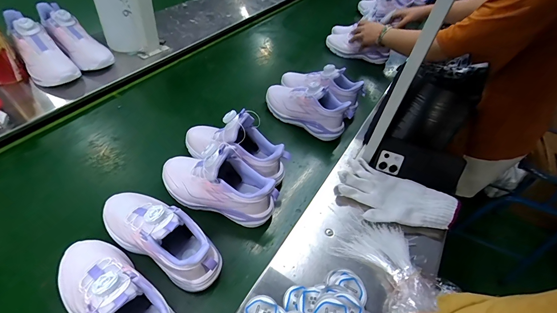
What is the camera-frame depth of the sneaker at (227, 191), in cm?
50.2
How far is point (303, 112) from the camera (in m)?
0.67
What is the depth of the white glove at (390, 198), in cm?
54.1
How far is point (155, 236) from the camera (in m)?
0.40
